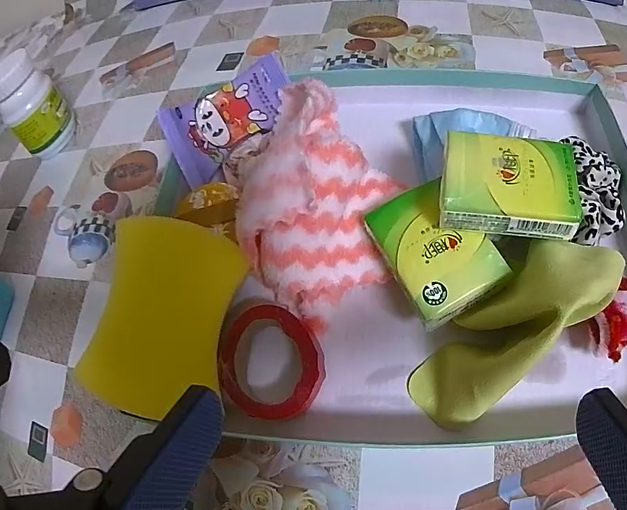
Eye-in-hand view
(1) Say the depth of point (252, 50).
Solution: I'd estimate 35.9 cm.
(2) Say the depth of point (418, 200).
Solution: I'd estimate 20.4 cm.
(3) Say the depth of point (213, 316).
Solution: I'd estimate 20.2 cm.
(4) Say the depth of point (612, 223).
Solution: I'd estimate 19.1 cm.
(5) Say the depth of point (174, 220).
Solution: I'd estimate 21.2 cm.
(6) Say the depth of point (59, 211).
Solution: I'd estimate 31.6 cm.
